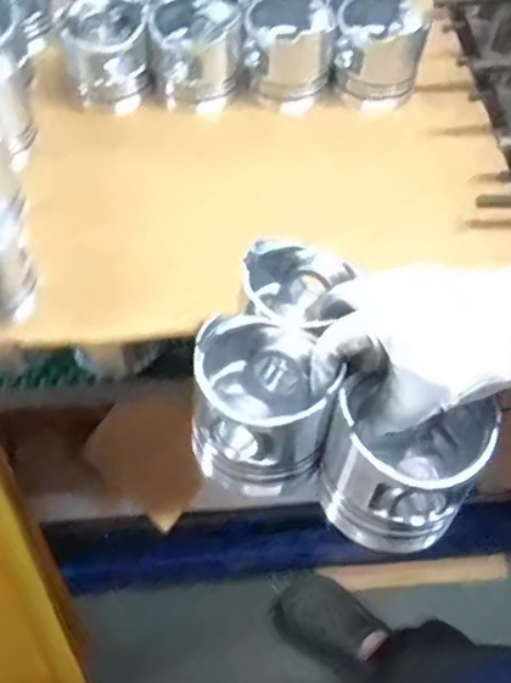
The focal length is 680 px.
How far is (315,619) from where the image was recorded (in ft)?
4.393

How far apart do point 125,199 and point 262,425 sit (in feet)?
1.553

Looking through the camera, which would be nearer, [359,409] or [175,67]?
[359,409]

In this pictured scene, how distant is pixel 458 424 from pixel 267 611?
1045 millimetres

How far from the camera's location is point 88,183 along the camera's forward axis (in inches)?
30.42

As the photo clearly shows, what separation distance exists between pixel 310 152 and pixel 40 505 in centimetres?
70.1

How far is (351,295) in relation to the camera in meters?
0.445

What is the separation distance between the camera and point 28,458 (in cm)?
105.5

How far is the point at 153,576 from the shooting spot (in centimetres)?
125.1

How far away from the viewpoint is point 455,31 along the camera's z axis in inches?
34.17

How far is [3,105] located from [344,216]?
367 millimetres

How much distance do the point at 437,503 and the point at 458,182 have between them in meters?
0.425

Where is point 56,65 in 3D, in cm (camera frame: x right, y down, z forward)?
(-20.9, -28.9, 72.2)

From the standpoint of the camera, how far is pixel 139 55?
0.717 meters

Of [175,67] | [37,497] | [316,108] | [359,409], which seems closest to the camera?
[359,409]

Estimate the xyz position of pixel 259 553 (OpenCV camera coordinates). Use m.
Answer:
(0.008, 0.407, 1.288)

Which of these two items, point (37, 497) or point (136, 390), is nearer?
point (136, 390)

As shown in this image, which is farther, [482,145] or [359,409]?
[482,145]

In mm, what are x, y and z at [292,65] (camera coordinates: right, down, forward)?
(39, -289, 728)

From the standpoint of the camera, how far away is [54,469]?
1065 mm

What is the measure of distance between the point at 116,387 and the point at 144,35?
0.362 meters

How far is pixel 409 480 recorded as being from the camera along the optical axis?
1.218ft

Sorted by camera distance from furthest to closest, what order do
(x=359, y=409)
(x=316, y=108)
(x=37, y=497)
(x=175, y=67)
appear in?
1. (x=37, y=497)
2. (x=316, y=108)
3. (x=175, y=67)
4. (x=359, y=409)
